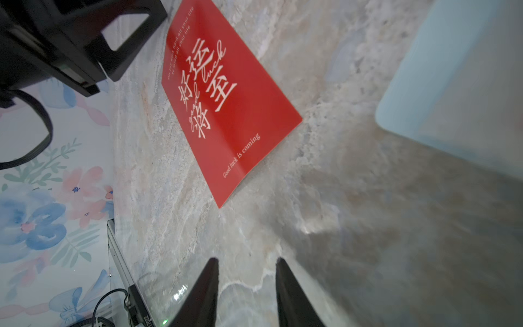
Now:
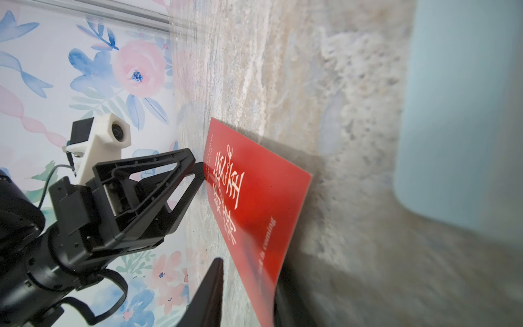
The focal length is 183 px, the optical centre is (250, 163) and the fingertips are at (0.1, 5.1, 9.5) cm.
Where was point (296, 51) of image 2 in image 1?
out of view
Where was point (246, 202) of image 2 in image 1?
[232, 109]
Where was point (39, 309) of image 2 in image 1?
out of view
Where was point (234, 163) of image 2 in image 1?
[224, 67]
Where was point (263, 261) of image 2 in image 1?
[239, 160]
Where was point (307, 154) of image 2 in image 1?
[312, 78]
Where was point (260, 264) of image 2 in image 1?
[234, 160]
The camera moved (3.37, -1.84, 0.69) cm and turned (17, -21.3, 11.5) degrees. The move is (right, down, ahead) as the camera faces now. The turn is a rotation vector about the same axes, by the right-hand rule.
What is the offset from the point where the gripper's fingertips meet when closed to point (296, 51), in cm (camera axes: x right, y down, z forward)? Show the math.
Match in image 1: out of view, so can't triangulate
Depth: about 7.8 cm
Right of the camera: about 2.0 cm
Down from the camera: about -4.5 cm
Offset = (right, down, depth) - fingertips = (2.0, -4.5, 7.8) - (0.1, 5.1, 9.5) = (1.9, -9.6, -1.7) cm
Between the fingers? no
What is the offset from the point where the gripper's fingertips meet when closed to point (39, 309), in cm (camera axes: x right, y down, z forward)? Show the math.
Match in image 1: out of view, so can't triangulate
Depth: about 16.0 cm
Right of the camera: about -18.5 cm
Down from the camera: about 12.0 cm
Offset = (right, down, depth) - fingertips = (-18.5, 12.0, 16.0) - (0.1, 5.1, 9.5) = (-18.6, 6.9, 6.5) cm
Between the fingers? no
